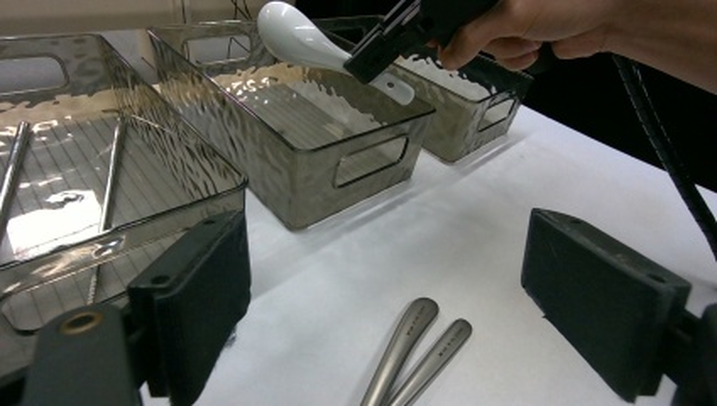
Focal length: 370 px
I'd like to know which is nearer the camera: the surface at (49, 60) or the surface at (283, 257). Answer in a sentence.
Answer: The surface at (49, 60) and the surface at (283, 257) differ in depth, and the closer of them is the surface at (283, 257).
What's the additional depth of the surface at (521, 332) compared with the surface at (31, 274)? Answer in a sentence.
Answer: The depth of the surface at (521, 332) exceeds that of the surface at (31, 274) by 0.107 m.
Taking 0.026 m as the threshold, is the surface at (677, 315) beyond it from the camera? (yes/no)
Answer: yes
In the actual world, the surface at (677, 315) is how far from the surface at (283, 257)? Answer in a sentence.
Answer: Measured point to point, the surface at (677, 315) and the surface at (283, 257) are 0.234 m apart.
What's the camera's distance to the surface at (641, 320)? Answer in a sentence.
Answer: The camera sees the surface at (641, 320) at a depth of 0.064 m.
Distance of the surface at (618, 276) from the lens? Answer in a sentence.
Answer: The distance between the lens and the surface at (618, 276) is 0.069 m.
